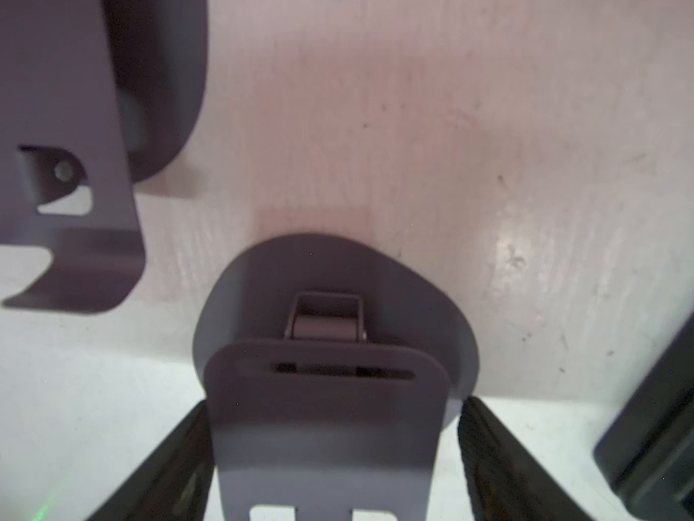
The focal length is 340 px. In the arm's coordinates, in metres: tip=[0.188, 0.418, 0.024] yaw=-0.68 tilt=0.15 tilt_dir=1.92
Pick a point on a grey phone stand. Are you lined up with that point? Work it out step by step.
Grey phone stand: pixel (325, 447)
Where the gripper would land: (344, 418)
Error right in the picture ≈ -0.004 m
Error up in the picture ≈ 0.000 m
Picture right, in the arm's axes = (cos(yaw), sin(yaw)) = (cos(-0.68), sin(-0.68)) = (0.778, -0.629)
Picture up, in the arm's axes = (-sin(yaw), cos(yaw)) = (0.629, 0.778)
Move = error right × picture right + error up × picture up = -0.004 × (0.778, -0.629) + 0.000 × (0.629, 0.778) = (-0.003, 0.003) m
New position = tip + move = (0.188, 0.418) + (-0.003, 0.003) = (0.185, 0.421) m
Length of the move = √((-0.003)² + 0.003²) = 0.004 m
Lined up (within 0.02 m)? 0.004 < 0.02, so yes
